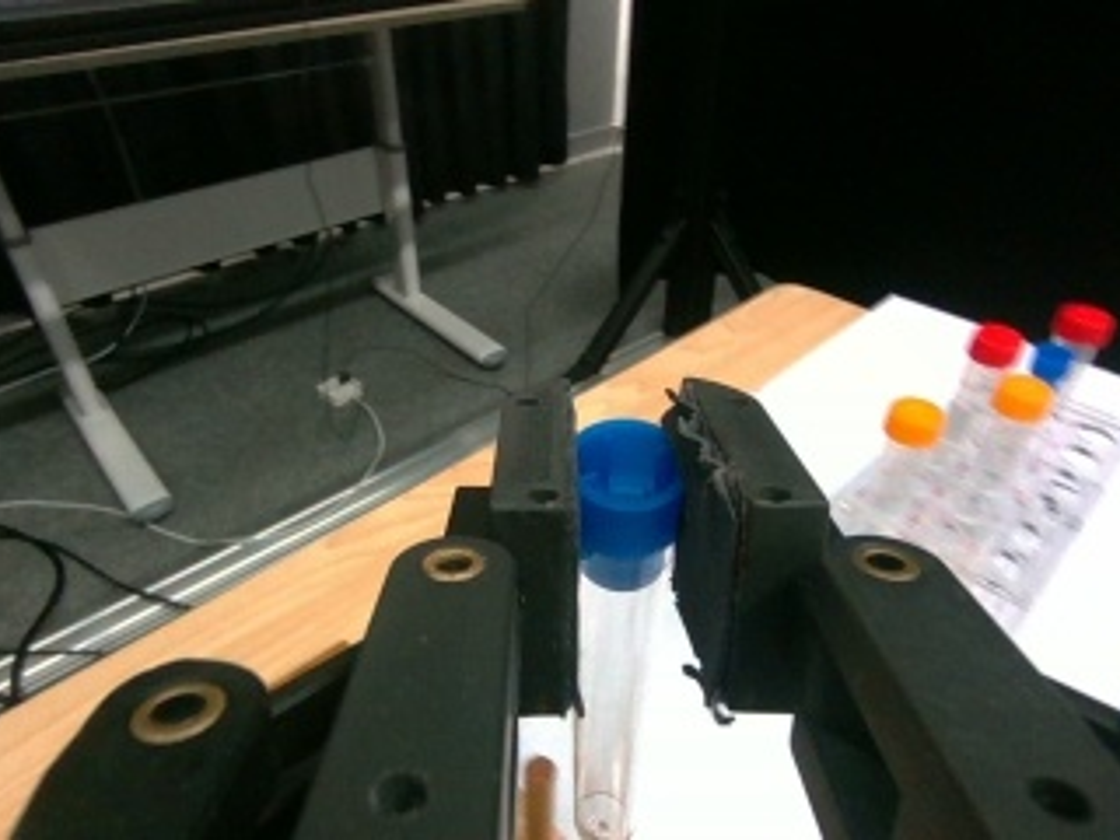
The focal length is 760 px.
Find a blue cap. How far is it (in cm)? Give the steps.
Pixel: (628, 460)
Edges: (630, 421), (630, 589)
Size in pixels = 589 - 421 = 168 px
True size ≈ 2.1 cm
Depth = focal length × true size / size in pixels = 760 × 2.1 / 168 = 9.5 cm
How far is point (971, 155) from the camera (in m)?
1.069
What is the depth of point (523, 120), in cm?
244.1
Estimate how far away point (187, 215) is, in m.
1.492
